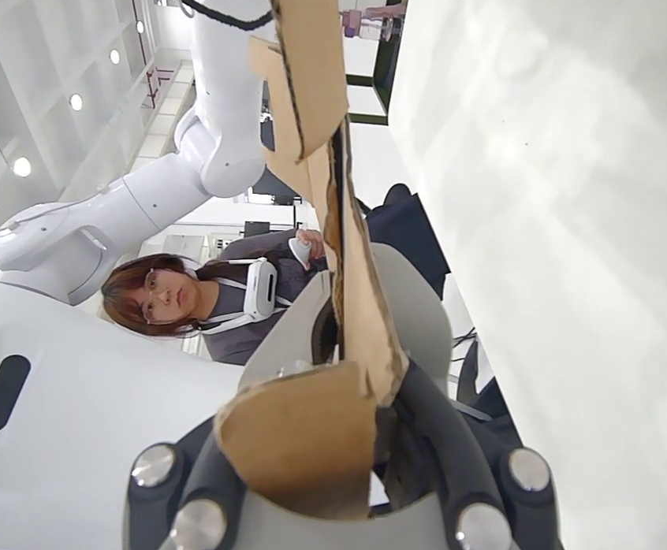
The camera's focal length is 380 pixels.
how far away is point <530, 115> from the camera in this shot
Answer:
That's 11.1 inches.
How far is point <570, 445> located from point <490, 106>?
Answer:
My estimate is 11.7 inches.
Hey, which is nearer the camera, point <490, 106> or point <29, 83>?
Answer:
Point <490, 106> is the nearer one.
